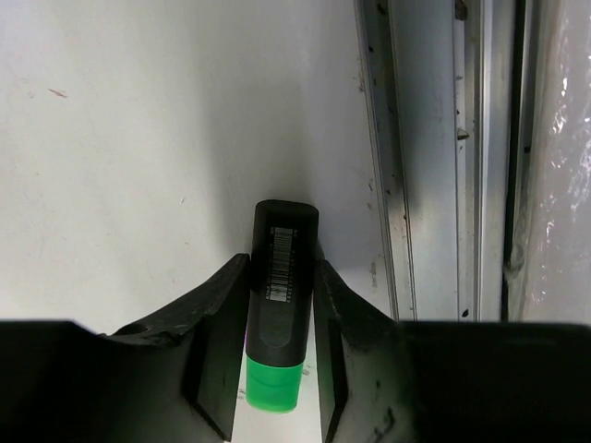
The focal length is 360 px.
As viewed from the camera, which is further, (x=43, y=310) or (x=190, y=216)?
(x=43, y=310)

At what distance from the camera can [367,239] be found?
0.14m

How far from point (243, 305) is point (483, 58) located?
113 mm

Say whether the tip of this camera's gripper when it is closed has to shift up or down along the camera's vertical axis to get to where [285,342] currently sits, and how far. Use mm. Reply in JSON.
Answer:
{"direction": "down", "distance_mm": 34}

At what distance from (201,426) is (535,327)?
7.0 cm

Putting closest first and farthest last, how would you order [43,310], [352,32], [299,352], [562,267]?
[352,32] → [562,267] → [299,352] → [43,310]

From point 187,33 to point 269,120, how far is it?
3.8 centimetres

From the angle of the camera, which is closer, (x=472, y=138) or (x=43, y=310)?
(x=472, y=138)

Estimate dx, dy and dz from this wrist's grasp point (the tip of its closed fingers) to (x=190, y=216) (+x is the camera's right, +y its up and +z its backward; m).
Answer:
(-0.037, 0.020, 0.000)

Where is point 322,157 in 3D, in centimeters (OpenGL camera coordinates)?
(1.0, 2.5, -13.2)

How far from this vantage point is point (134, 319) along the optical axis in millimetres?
180

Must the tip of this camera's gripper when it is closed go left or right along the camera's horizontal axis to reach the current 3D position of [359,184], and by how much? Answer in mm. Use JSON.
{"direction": "right", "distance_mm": 30}

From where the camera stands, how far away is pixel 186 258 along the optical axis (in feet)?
0.52

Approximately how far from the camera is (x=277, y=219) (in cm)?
13.4

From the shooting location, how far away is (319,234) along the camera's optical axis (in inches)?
5.77

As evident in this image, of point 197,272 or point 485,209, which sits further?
point 197,272

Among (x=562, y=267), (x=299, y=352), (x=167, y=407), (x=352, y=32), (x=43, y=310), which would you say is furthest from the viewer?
(x=43, y=310)

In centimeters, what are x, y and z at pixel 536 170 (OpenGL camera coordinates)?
(8.2, 1.9, -12.2)

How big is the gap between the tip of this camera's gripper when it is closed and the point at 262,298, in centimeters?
1.6

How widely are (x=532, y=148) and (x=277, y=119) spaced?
0.286ft

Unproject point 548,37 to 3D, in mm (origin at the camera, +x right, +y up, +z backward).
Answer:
(74, 55, -105)

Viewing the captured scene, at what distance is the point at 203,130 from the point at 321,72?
47 mm

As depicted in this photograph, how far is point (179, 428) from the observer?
6.8 centimetres

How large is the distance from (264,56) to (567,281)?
138 mm

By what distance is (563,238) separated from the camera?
129mm

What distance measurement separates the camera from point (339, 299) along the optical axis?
0.10 metres

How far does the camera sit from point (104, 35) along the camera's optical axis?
0.398ft
